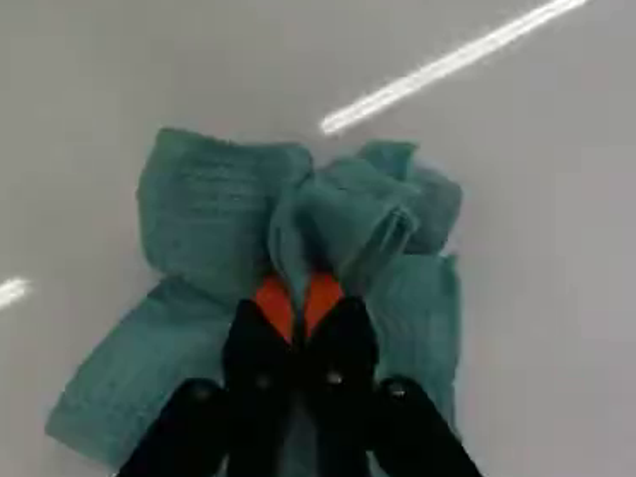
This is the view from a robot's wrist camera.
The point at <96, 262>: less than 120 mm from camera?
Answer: No.
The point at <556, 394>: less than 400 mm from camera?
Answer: Yes.
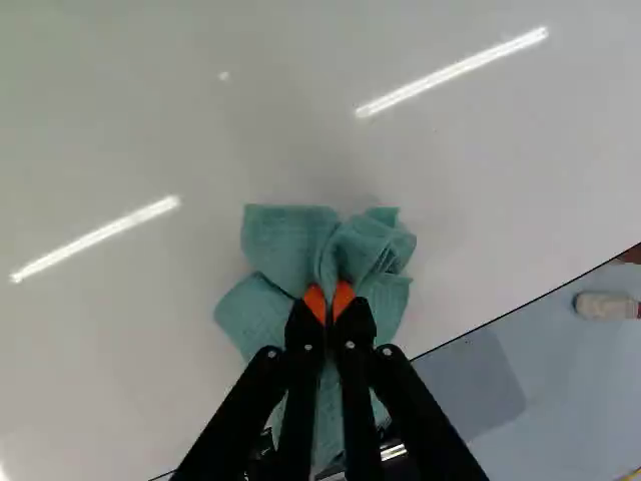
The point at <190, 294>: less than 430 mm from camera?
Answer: Yes.
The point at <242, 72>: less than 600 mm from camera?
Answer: Yes.
